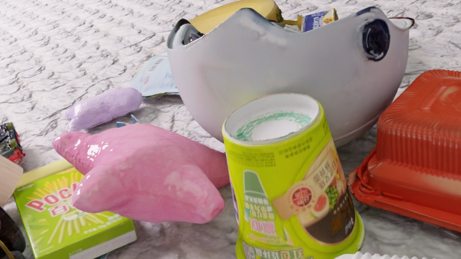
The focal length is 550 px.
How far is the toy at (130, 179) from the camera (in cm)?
51.6
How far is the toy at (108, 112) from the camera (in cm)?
75.4
